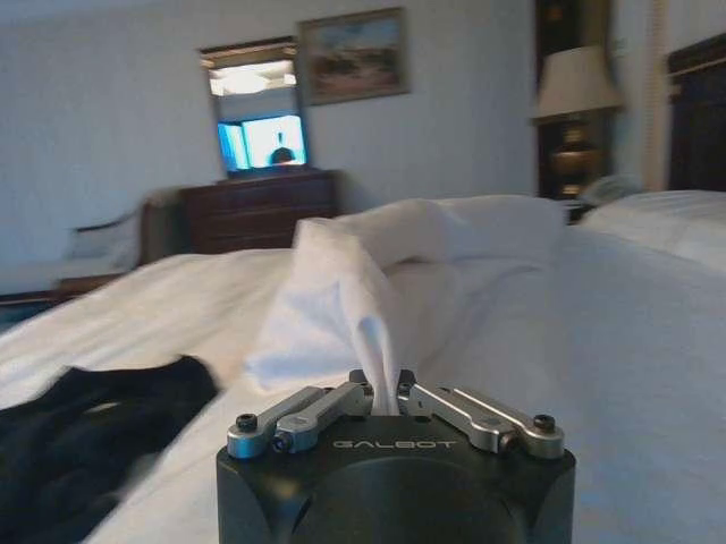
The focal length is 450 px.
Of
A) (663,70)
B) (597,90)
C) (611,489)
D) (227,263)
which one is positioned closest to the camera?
(611,489)

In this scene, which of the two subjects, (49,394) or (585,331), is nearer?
(49,394)

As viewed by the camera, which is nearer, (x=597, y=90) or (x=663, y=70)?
(x=663, y=70)

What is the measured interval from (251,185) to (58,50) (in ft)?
6.312

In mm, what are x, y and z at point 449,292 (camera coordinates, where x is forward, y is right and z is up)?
(557, 115, -22)

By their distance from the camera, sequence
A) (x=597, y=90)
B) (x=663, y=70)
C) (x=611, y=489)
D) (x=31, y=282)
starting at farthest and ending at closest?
(x=31, y=282)
(x=597, y=90)
(x=663, y=70)
(x=611, y=489)

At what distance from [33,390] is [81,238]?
3492 mm

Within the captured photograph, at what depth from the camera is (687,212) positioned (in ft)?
4.103

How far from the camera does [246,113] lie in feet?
11.311

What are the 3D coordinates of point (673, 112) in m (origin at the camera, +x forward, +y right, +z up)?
(1.725, 1.234, 0.638)

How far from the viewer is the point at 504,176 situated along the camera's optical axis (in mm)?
3497

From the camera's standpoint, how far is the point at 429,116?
341.8 cm

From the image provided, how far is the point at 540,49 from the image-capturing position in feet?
10.244

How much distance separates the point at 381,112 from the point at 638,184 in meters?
1.962

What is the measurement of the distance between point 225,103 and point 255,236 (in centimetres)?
110.5

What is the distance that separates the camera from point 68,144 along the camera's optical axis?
3593mm

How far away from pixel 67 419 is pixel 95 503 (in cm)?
12.8

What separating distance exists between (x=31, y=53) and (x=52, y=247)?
1.541 m

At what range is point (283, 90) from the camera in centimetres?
339.1

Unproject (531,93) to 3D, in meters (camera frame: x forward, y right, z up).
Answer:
(3.329, 1.305, 1.374)

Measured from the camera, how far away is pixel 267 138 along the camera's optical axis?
3492 mm

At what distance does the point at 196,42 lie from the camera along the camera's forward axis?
3.348 meters
